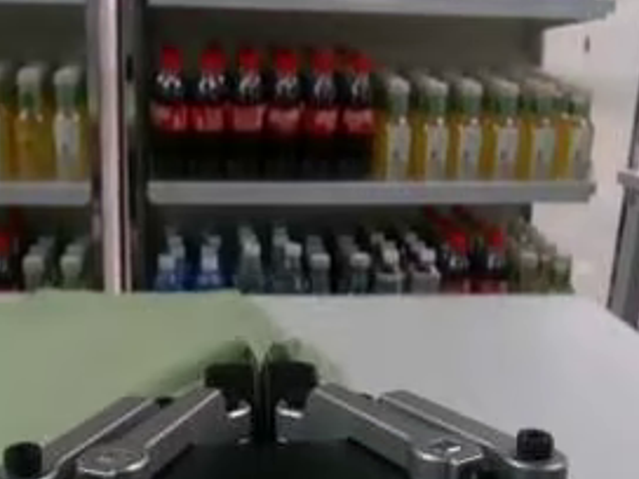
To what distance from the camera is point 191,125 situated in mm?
1440

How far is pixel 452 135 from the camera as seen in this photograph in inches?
59.68

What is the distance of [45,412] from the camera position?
469 millimetres

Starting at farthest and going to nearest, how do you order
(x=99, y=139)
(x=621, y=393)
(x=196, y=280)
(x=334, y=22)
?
(x=334, y=22) > (x=196, y=280) > (x=99, y=139) > (x=621, y=393)

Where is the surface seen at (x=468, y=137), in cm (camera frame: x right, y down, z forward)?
(28.3, -19.5, 151.7)

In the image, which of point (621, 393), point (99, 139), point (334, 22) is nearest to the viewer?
point (621, 393)

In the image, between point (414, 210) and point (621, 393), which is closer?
point (621, 393)

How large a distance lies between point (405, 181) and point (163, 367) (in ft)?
3.403

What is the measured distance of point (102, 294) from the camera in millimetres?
663

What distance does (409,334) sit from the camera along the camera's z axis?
63.4 centimetres

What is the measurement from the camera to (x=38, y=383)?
0.508 m

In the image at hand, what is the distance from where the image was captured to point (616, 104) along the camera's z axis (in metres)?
1.512

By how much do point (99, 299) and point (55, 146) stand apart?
2.743 feet

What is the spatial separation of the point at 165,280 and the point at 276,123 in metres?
0.365

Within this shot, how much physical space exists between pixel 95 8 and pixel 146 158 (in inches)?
10.81

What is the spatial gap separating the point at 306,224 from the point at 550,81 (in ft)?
1.909

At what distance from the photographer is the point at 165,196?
1.412 meters

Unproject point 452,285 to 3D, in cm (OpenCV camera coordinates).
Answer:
(26.2, 9.2, 157.3)

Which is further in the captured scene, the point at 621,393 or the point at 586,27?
the point at 586,27

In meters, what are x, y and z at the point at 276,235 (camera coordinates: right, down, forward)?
(-0.092, -0.007, 1.601)

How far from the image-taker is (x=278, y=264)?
1511 mm

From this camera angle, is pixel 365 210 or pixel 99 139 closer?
pixel 99 139

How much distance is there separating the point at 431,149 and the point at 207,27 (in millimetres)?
561
